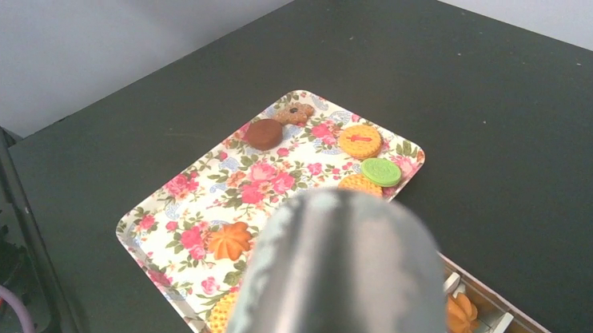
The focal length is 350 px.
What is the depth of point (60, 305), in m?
0.337
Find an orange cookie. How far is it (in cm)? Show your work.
Position in the image: (360, 141)
Edge pixels: (338, 142), (381, 142)
Span in the image = 381 - 338 = 43 px
Actual span ≈ 5.0 cm
Depth = focal length · actual span / span in the image = 350 · 5.0 / 43 = 40.7 cm
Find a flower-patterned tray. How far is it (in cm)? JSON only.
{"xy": [232, 187], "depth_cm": 40.2}
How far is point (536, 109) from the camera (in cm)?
42.6
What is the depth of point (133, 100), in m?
0.538
